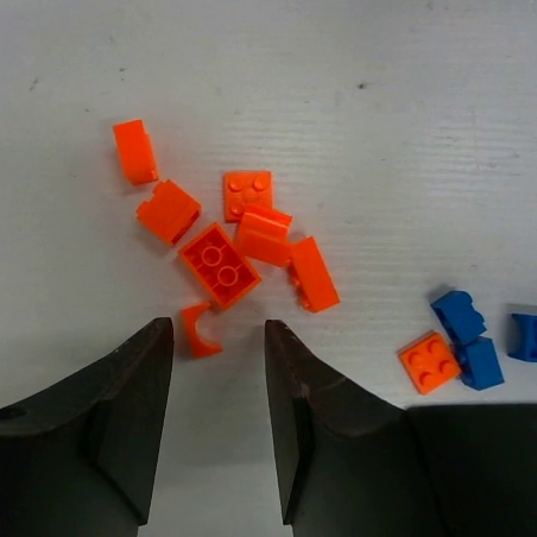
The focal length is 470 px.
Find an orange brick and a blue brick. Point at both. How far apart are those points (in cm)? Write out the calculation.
Orange brick: pixel (428, 360), depth ≈ 15.8 cm
Blue brick: pixel (479, 361), depth ≈ 15.5 cm
Offset in the image plane ≈ 1.6 cm
Depth offset = 15.8 - 15.5 = 0.3 cm
Total distance = √(offset in the image plane² + depth offset²) = √(1.6² + 0.3²) = 1.6 cm
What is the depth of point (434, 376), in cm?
15.8
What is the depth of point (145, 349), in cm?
11.2
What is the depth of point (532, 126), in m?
0.16
